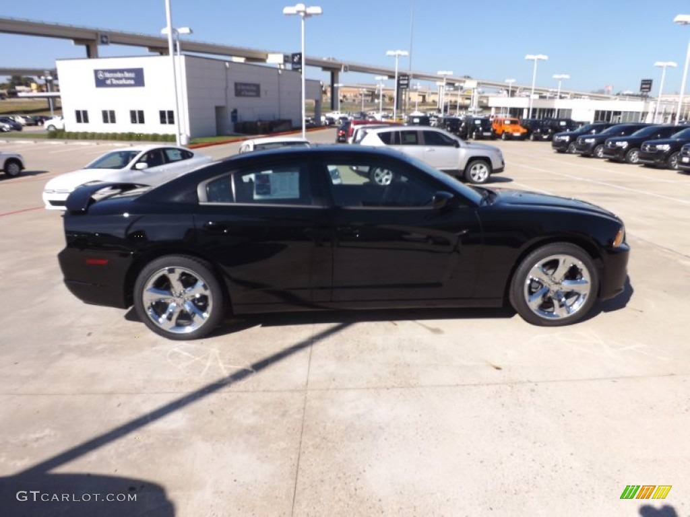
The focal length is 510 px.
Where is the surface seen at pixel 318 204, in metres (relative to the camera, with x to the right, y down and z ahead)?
(-0.22, -0.44, 4.20)

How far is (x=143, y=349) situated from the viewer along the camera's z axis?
165 inches

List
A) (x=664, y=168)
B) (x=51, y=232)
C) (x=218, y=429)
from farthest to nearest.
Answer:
1. (x=664, y=168)
2. (x=51, y=232)
3. (x=218, y=429)

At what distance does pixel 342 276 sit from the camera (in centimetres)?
421

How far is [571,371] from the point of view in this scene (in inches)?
147

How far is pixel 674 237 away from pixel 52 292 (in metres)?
8.44

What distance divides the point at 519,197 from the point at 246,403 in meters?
3.10

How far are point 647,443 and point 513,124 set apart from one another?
3656 cm

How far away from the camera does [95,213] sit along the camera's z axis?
4.29 m

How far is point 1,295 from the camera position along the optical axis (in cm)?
550

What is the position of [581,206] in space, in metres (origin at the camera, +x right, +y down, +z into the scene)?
(2.16, -0.48, 4.70)

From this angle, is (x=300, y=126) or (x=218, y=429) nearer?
(x=218, y=429)

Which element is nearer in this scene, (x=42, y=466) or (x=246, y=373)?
(x=42, y=466)

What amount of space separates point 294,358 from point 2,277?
4.29 metres

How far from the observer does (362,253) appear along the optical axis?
4164mm

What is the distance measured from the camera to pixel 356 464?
2812 millimetres

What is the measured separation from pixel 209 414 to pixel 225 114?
142 ft

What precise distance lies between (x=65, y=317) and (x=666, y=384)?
16.7ft

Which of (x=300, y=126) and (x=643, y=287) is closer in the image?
(x=643, y=287)

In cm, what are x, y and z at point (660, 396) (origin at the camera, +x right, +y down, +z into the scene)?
(210, 92, 341)

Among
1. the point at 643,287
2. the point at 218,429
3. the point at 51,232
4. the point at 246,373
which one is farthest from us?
the point at 51,232

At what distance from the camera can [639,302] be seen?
16.7 feet

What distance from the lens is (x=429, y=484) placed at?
2.65m
